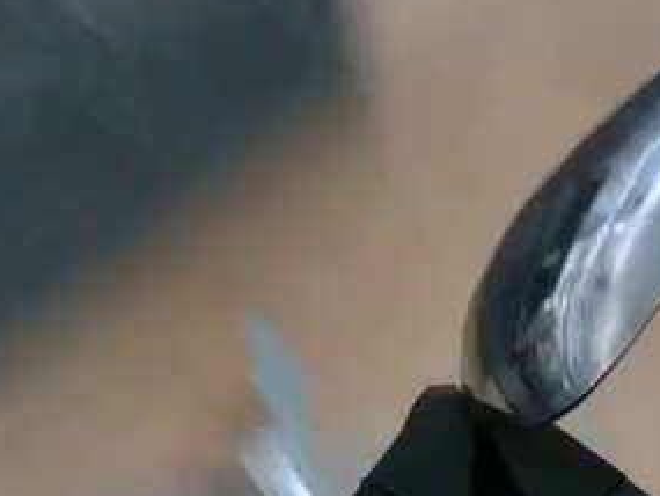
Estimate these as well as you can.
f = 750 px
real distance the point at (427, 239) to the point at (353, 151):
0.098 metres
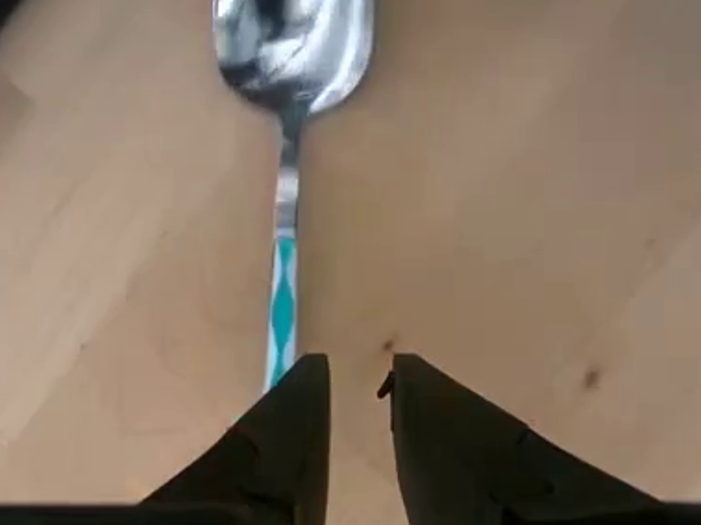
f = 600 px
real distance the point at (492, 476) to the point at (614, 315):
0.096 metres
